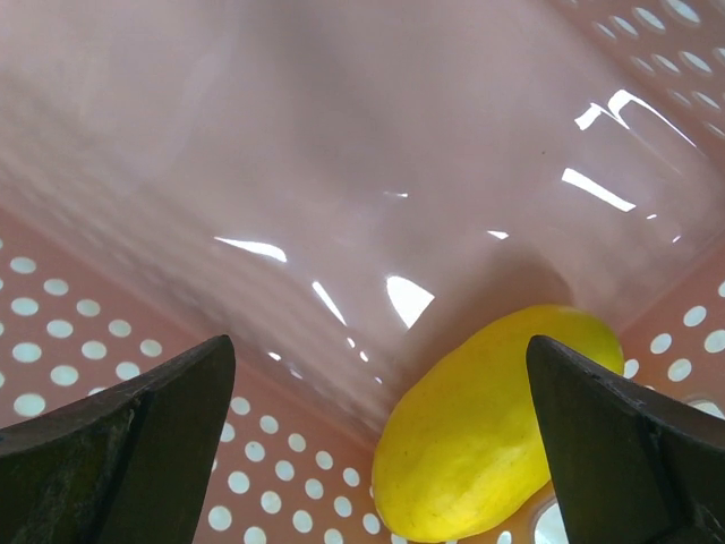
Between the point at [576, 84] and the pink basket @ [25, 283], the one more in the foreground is the point at [576, 84].
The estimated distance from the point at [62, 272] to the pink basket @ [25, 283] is 15 millimeters.
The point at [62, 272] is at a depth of 212 millimeters.
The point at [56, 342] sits 191 millimeters from the camera.
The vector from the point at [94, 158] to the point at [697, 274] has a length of 242 millimeters.
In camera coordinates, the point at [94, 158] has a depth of 205 millimeters.
